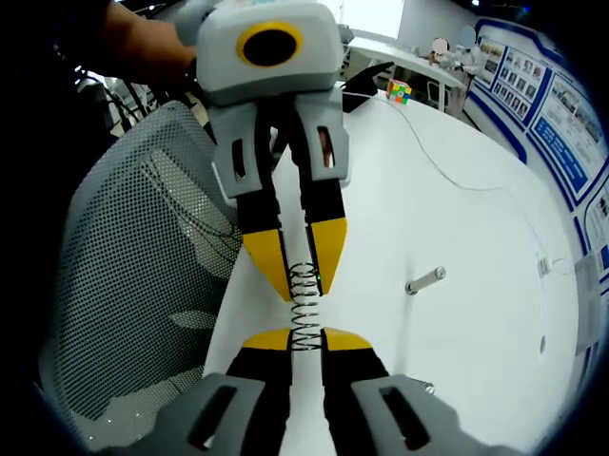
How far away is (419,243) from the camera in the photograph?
226mm

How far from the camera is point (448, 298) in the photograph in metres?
0.191

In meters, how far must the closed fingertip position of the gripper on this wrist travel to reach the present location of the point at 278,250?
0.059

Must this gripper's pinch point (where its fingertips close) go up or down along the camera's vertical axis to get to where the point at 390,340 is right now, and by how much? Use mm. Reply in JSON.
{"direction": "down", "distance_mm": 47}

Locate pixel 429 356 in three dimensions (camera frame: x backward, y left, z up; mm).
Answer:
(-160, -134, -134)

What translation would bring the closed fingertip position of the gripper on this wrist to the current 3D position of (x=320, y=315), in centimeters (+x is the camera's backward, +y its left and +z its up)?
(-6.0, -0.8, -1.8)

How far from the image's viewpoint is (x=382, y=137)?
0.332 m

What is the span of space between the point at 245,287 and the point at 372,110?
453mm

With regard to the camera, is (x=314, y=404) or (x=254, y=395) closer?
(x=254, y=395)

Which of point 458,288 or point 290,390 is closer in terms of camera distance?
point 290,390

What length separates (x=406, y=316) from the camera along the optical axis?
184 mm

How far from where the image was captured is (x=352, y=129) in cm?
33.8

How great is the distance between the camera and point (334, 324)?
0.594 ft

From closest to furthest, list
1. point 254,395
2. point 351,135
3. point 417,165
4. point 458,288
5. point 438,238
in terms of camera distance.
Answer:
point 254,395 → point 458,288 → point 438,238 → point 417,165 → point 351,135

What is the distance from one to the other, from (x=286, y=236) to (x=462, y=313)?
24.2 cm

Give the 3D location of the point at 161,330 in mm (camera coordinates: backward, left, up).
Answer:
(-154, 156, -102)

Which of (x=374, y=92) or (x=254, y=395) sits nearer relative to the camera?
(x=254, y=395)

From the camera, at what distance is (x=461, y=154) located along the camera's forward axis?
339 millimetres

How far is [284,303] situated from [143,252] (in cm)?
14.9

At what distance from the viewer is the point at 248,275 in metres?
0.203

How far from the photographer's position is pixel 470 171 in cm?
31.2

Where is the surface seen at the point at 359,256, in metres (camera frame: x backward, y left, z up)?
(-0.216, -0.057, -0.025)

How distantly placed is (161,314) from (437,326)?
30.2 cm

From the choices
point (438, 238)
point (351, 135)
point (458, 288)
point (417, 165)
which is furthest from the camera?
point (351, 135)

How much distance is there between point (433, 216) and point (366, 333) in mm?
189

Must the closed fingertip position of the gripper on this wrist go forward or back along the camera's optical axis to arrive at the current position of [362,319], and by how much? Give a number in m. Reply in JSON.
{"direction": "forward", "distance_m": 0.058}

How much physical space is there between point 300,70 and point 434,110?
2.075ft
